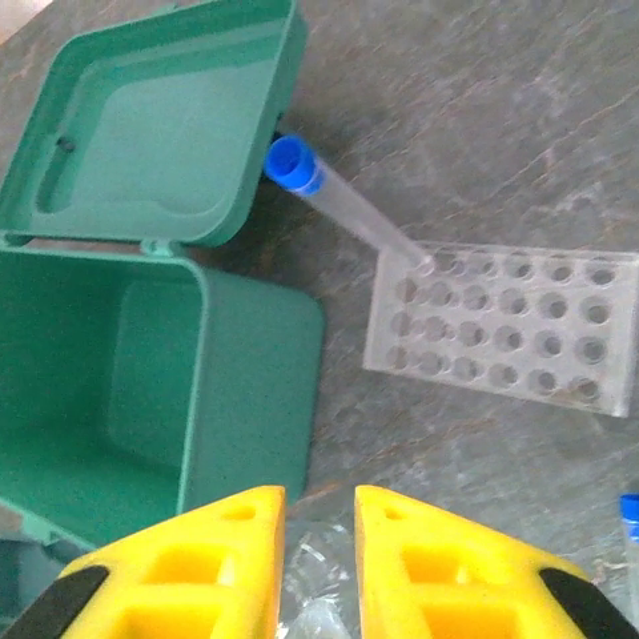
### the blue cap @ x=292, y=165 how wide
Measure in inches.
Approximately 0.8 inches.

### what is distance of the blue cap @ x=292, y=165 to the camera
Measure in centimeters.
The depth is 17.9 centimeters.

